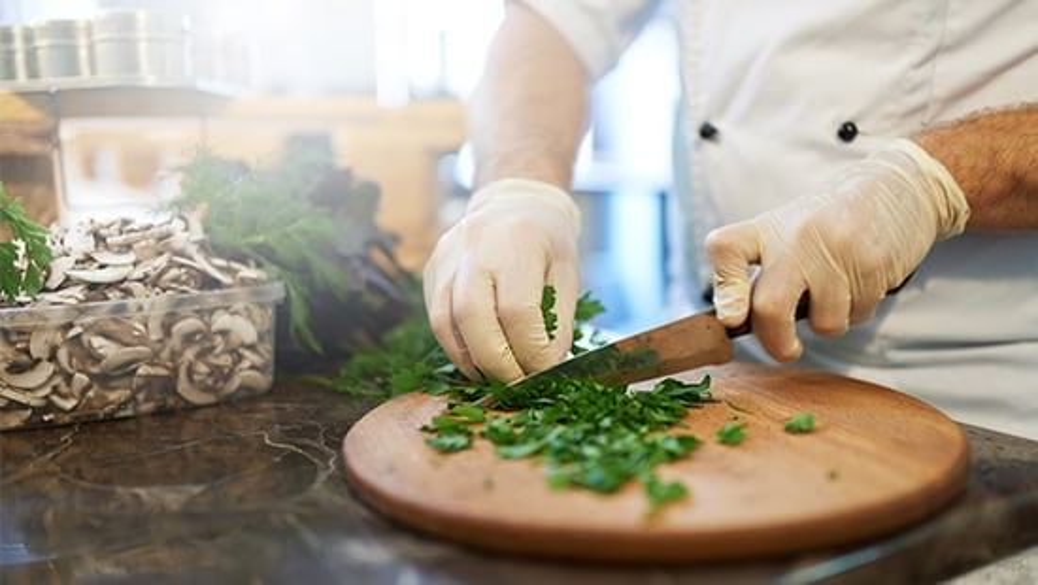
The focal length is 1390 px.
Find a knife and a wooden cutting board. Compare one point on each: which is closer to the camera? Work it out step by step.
Knife: at (655, 351), depth ≈ 84.0 cm
Wooden cutting board: at (729, 484), depth ≈ 67.8 cm
Comparison: 67.8 < 84.0
Closer: wooden cutting board
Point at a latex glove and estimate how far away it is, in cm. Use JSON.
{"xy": [835, 248], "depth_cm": 83.5}
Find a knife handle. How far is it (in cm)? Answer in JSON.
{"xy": [801, 310], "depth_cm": 87.5}
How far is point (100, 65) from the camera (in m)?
0.951
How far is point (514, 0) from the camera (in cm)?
111.5
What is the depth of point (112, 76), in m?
0.956
